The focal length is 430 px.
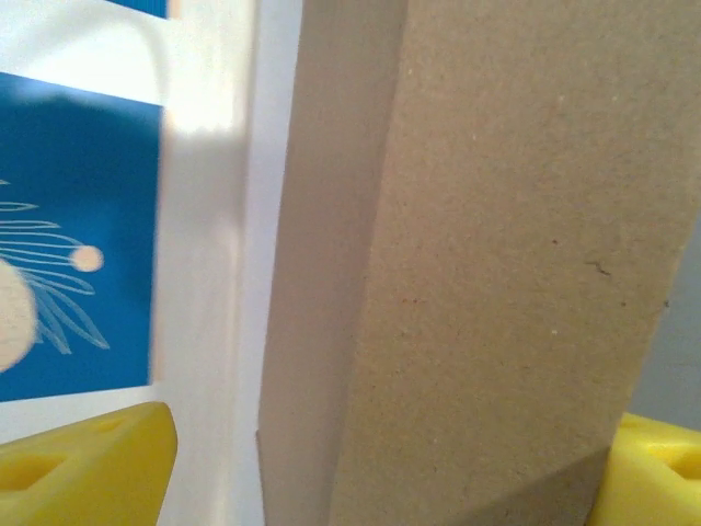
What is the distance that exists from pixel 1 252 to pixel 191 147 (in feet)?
0.926

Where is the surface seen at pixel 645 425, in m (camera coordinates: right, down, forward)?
(0.053, 0.029, 0.077)

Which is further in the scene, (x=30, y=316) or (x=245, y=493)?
(x=245, y=493)

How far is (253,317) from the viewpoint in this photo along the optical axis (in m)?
0.645

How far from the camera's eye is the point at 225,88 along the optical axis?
67.2cm

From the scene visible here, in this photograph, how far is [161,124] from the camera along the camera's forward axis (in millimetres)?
630

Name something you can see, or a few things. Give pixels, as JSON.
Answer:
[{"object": "paper box", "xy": [504, 241]}]

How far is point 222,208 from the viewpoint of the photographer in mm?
686

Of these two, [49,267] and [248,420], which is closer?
[49,267]

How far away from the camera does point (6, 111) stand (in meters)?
0.535

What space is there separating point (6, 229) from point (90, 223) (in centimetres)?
9.4

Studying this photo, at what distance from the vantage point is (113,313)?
24.28 inches

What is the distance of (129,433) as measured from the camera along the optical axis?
0.253ft

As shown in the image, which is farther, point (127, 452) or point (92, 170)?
point (92, 170)

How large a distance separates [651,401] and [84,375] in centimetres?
66.3

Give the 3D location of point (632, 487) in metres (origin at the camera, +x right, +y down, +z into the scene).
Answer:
(0.043, 0.035, 0.066)

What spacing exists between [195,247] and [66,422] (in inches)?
11.88

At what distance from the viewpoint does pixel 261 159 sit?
25.19 inches
